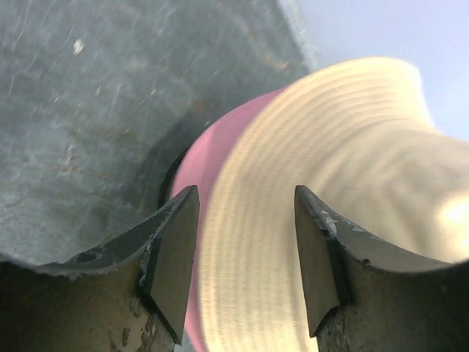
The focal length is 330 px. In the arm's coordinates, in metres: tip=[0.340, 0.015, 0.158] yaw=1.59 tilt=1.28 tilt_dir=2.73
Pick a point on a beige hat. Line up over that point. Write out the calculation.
Beige hat: pixel (350, 134)
Spot straight below the gripper: (80, 200)
Offset right in the picture ≈ 0.068 m
Offset up in the picture ≈ 0.037 m
Picture right, in the arm's axes = (cos(yaw), sin(yaw)) = (cos(1.59), sin(1.59)) = (-0.019, 1.000)
Picture up, in the arm's axes = (-sin(yaw), cos(yaw)) = (-1.000, -0.019)
Move = offset right × picture right + offset up × picture up = 0.068 × (-0.019, 1.000) + 0.037 × (-1.000, -0.019) = (-0.038, 0.067) m
Target = tip + move = (0.340, 0.015) + (-0.038, 0.067) = (0.302, 0.082) m
Distance to move = √((-0.038)² + 0.067²) = 0.077 m
Lined up before the move (within 0.02 m)? 0.077 ≥ 0.02, so no
